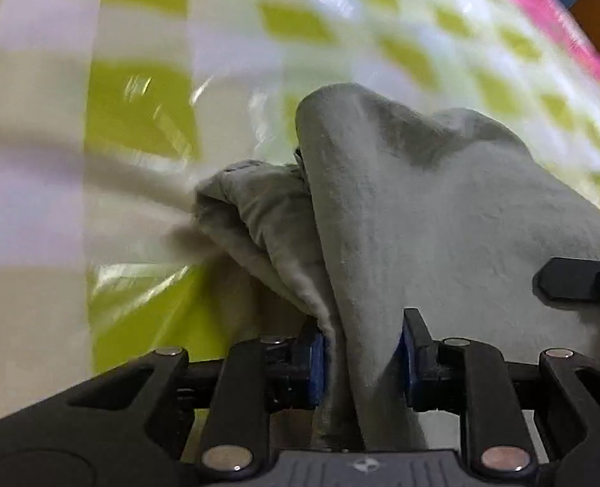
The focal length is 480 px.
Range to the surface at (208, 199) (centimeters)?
approximately 18.7 centimeters
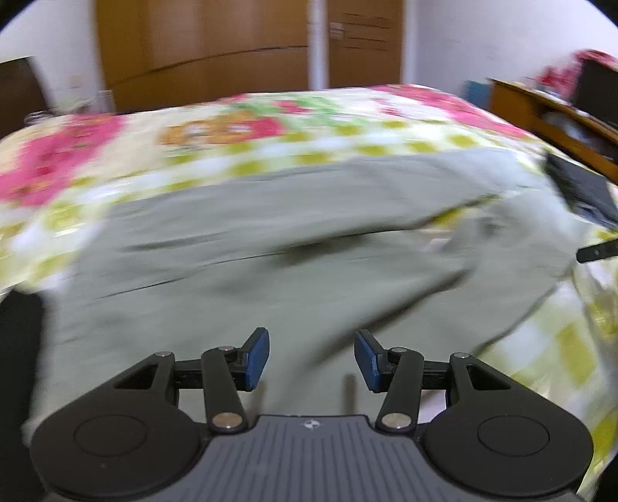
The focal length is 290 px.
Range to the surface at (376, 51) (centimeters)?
approximately 228.8 centimeters
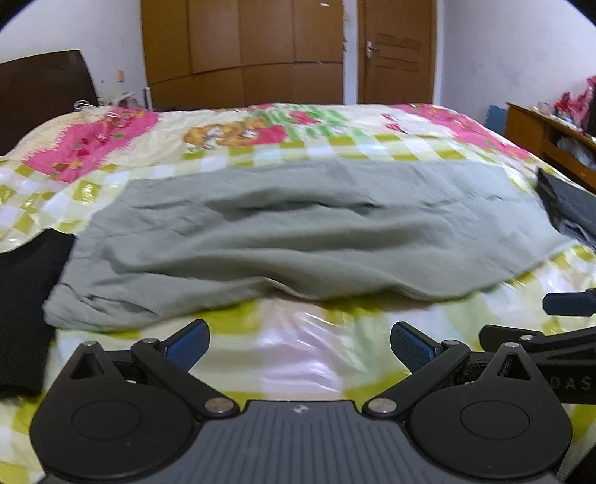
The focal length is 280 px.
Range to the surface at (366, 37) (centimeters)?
approximately 208.0 centimeters
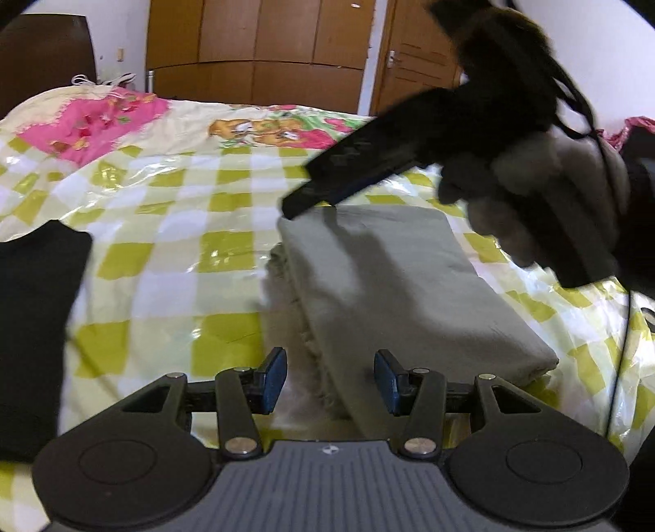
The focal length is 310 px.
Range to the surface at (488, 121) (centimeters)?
approximately 10.6 centimeters
